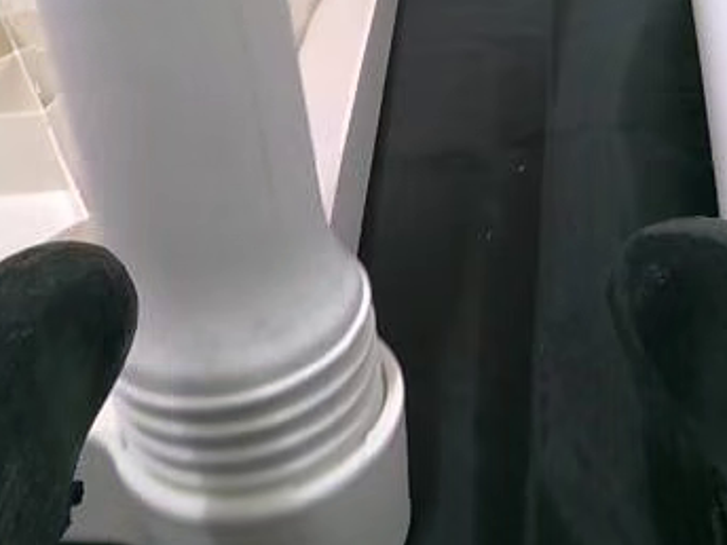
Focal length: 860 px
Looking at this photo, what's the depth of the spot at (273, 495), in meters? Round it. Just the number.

0.16

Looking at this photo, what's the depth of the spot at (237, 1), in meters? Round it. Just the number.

0.12

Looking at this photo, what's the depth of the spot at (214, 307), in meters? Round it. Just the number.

0.14

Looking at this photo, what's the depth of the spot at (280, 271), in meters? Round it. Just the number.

0.14

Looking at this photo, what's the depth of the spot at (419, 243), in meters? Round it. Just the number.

0.28

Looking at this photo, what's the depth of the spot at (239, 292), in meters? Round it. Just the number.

0.14

